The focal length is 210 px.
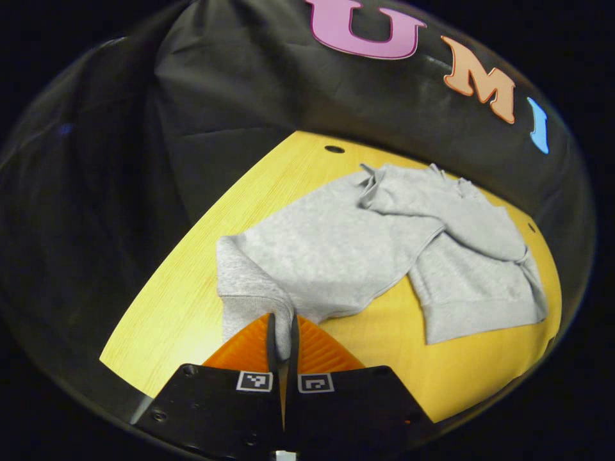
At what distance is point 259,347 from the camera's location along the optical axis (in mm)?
91

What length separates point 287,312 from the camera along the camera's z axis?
138 millimetres

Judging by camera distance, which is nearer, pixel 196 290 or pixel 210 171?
pixel 196 290

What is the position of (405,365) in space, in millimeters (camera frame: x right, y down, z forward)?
(96, 140, 135)

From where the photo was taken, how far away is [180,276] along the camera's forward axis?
6.74 inches

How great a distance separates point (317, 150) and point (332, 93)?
211 millimetres

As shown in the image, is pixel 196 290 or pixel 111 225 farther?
pixel 111 225

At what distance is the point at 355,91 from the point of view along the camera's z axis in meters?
0.416

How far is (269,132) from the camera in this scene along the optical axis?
54.0cm

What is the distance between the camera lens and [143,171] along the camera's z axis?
38.4cm

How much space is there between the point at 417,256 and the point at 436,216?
0.322ft

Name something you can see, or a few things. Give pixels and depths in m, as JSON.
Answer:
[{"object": "grey garment", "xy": [338, 250], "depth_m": 0.231}]

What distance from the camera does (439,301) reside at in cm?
18.5

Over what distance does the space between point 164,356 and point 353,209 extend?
307 millimetres

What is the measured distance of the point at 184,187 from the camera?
0.556 metres

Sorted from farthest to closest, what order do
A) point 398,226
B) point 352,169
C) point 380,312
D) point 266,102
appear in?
point 266,102
point 352,169
point 398,226
point 380,312

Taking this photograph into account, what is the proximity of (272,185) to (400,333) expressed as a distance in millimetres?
293

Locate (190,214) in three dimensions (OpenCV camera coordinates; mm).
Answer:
(-410, -66, 637)
